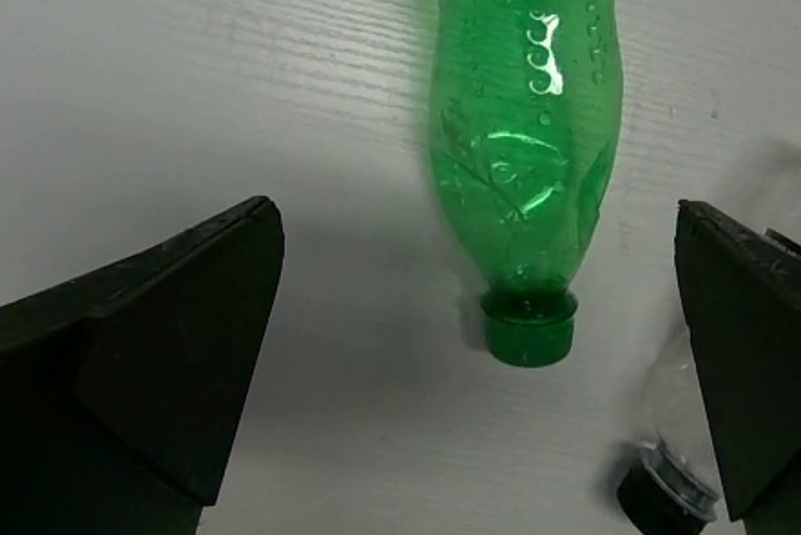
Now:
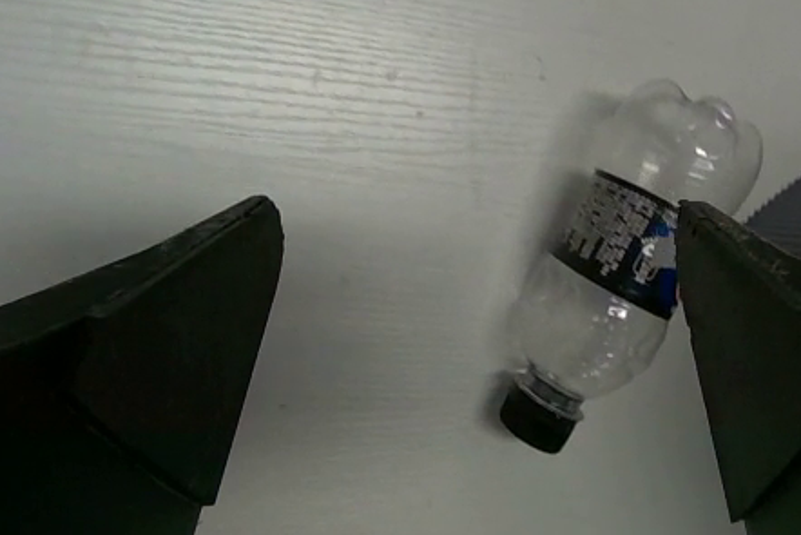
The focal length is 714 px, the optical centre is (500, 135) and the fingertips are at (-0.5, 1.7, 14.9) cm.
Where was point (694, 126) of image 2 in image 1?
out of view
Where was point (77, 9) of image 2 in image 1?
out of view
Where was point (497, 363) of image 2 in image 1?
[623, 431]
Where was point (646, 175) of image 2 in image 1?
out of view
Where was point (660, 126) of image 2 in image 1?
out of view
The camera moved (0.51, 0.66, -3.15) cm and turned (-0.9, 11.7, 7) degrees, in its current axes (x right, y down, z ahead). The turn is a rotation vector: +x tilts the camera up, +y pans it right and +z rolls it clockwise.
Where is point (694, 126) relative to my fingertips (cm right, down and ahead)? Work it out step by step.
In image 1: out of view, so can't triangulate
Depth ≈ 27.6 cm
Right of the camera = (x - centre x) × depth / focal length = (694 - 500) × 27.6 / 714 = 7.5 cm
Down from the camera = (y - centre y) × depth / focal length = (126 - 135) × 27.6 / 714 = -0.3 cm
From the fingertips = (right, down, depth) - fingertips = (7.5, -0.3, 27.6) - (-0.5, 1.7, 14.9) = (8.0, -2.0, 12.7) cm
Would the fingertips close on that exact spot? no
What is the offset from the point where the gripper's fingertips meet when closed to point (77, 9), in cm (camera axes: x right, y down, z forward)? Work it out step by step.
In image 1: out of view, so can't triangulate
Depth ≈ 24.3 cm
Right of the camera ≈ -14.6 cm
Down from the camera ≈ -4.3 cm
From the fingertips = (right, down, depth) - fingertips = (-14.6, -4.3, 24.3) - (-0.5, 1.7, 14.9) = (-14.1, -6.0, 9.4) cm
Would the fingertips close on that exact spot? no
